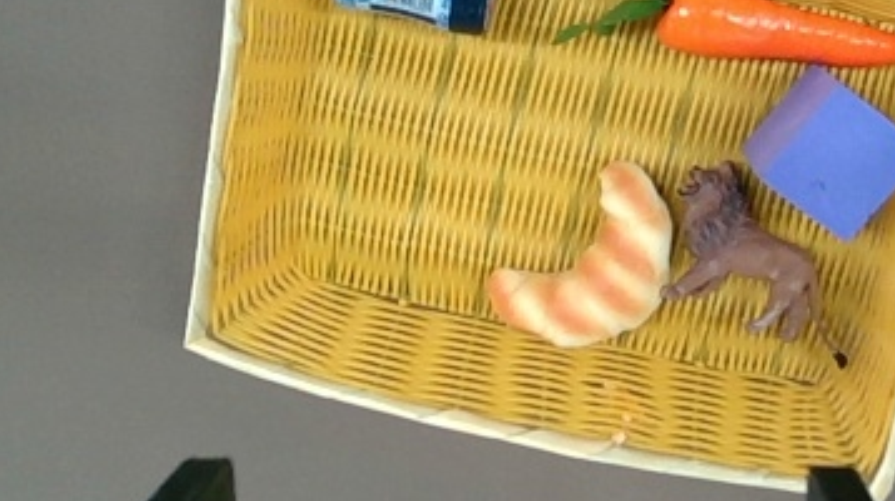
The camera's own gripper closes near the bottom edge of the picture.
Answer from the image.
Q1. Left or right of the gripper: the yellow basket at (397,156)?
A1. left

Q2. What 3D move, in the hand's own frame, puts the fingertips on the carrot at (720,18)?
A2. 7.0 centimeters right, 7.9 centimeters up, 28.5 centimeters forward

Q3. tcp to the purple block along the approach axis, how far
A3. about 27.1 centimeters

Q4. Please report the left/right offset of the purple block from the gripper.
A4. 11.6 centimeters right

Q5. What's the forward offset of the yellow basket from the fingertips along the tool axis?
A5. about 33.2 centimeters

